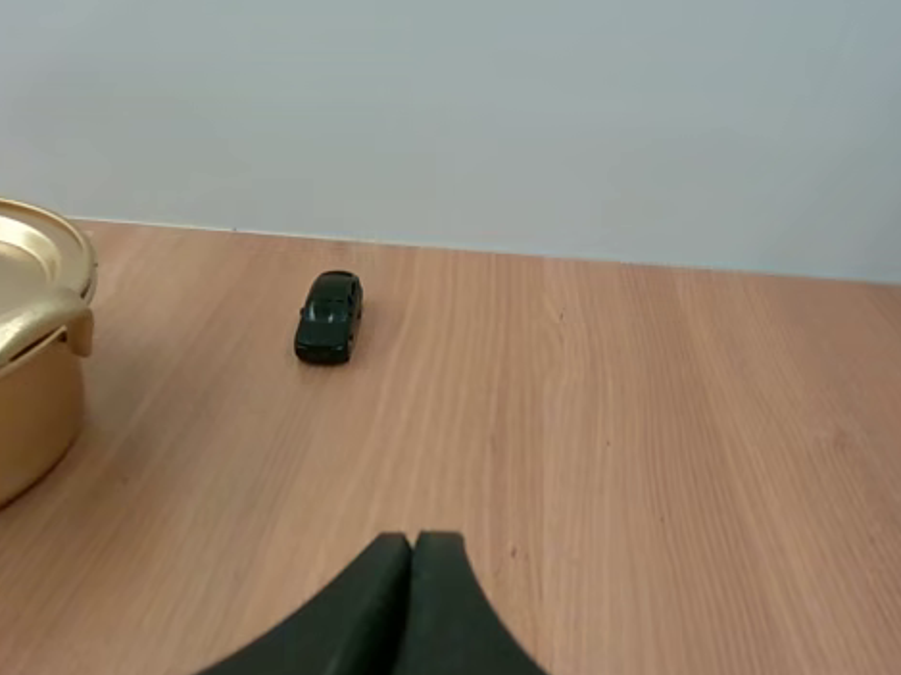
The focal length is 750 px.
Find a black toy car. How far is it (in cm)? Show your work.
Pixel: (333, 306)
Opposite edges: (300, 310), (358, 325)
Size in the image = √((358 - 300)² + (325 - 310)²) = 60 px
True size ≈ 3.0 cm
Distance = focal length × true size / size in the image = 750 × 3.0 / 60 = 37.5 cm
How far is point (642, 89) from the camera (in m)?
0.427
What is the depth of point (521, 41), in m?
0.415
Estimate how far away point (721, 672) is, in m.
0.247
